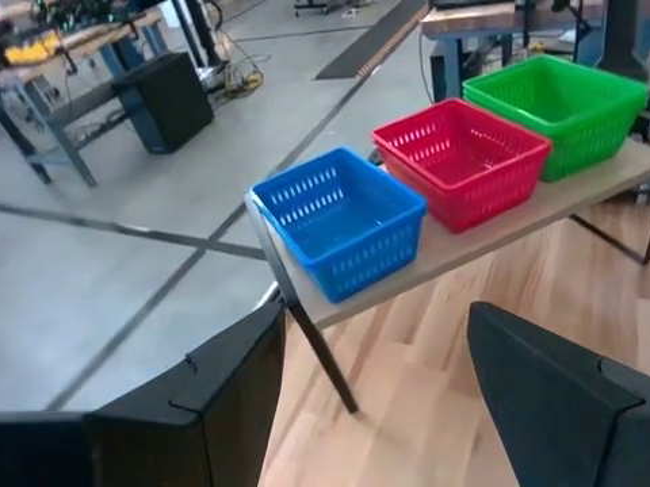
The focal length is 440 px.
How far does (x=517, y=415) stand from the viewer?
0.08 meters

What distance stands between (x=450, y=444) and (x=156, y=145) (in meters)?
3.48

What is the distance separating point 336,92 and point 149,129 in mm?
1502

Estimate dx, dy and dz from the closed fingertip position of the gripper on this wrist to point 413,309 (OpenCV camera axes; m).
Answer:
(0.096, 0.062, 0.435)

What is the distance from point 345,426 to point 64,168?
12.969 ft

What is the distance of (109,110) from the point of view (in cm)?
375.9

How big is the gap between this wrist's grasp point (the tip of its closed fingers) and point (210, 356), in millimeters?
48

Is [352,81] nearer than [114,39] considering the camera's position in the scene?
No

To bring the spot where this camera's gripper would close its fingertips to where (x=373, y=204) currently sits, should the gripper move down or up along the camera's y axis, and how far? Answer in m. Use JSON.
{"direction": "up", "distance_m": 0.058}

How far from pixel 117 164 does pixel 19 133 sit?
2.269 feet

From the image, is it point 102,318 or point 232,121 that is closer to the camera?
point 102,318

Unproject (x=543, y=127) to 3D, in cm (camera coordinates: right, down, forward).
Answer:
(20.1, -10.7, 39.3)

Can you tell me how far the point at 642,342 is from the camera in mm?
432

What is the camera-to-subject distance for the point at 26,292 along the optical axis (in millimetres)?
2397

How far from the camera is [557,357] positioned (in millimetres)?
73

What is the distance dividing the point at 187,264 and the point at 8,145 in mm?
3346

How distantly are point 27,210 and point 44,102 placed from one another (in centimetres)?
78.5

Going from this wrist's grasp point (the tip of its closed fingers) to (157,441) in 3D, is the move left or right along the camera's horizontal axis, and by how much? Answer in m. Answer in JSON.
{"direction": "left", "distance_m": 0.032}

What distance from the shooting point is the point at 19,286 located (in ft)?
8.11

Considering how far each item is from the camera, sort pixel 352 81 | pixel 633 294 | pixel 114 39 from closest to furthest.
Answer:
pixel 633 294
pixel 114 39
pixel 352 81

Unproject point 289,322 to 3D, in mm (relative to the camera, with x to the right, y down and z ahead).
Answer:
(-47, 104, 579)

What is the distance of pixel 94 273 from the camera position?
238.7 cm

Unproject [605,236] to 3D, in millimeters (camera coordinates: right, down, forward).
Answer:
(366, -10, 552)

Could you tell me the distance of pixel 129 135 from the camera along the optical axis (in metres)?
3.92

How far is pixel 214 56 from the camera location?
4.45 meters

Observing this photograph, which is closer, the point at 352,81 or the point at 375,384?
the point at 375,384

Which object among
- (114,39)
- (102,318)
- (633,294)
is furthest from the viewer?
(114,39)
